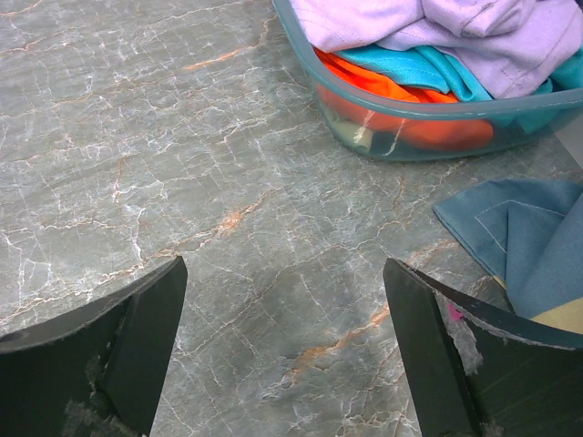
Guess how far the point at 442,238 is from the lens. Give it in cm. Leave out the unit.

23.5

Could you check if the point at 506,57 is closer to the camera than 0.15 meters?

No

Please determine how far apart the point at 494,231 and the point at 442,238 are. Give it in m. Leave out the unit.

0.035

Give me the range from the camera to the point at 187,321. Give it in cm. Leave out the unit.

20.2

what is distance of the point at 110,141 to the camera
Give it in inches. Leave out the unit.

10.7

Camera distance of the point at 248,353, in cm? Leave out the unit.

19.4

